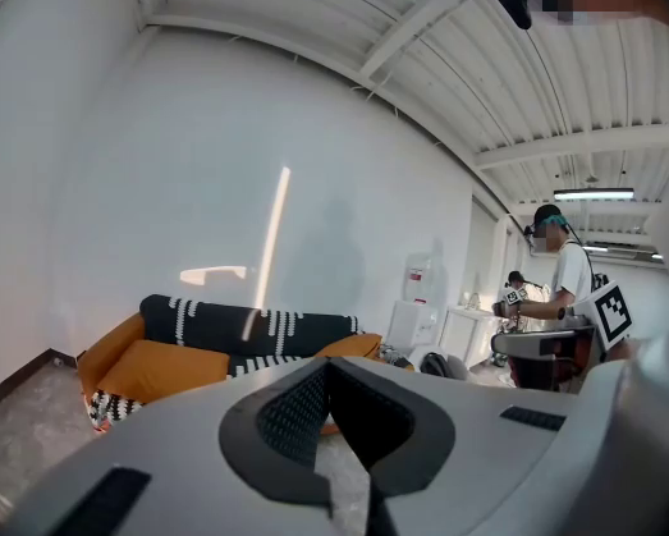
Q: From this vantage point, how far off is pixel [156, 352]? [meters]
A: 0.64m
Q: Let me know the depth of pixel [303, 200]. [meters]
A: 1.31m
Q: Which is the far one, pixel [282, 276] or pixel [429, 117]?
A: Pixel [429, 117]
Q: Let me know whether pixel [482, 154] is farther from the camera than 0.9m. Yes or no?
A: Yes
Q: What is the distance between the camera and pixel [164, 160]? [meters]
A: 0.86m
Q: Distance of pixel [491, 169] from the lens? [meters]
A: 2.23m
